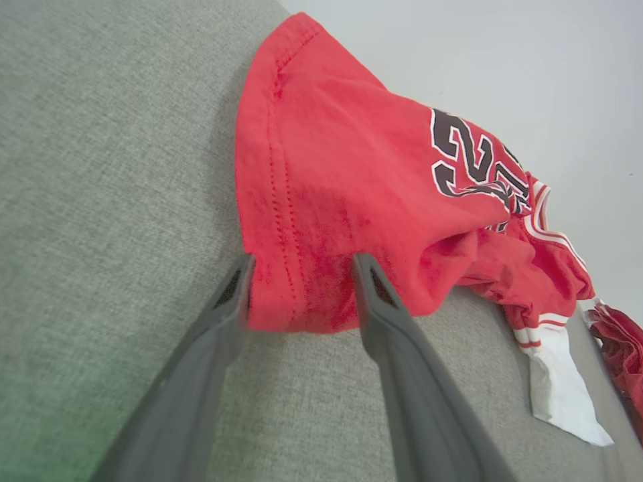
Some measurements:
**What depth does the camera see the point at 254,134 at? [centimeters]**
13.1 cm

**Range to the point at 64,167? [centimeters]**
8.8 cm

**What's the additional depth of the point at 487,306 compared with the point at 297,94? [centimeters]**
8.0 cm

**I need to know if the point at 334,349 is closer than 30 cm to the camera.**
yes

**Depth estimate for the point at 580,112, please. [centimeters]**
55.0 cm

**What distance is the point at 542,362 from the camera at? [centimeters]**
22.4 cm

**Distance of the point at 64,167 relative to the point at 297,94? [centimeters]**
10.6 cm

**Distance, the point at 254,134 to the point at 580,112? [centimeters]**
64.2 cm

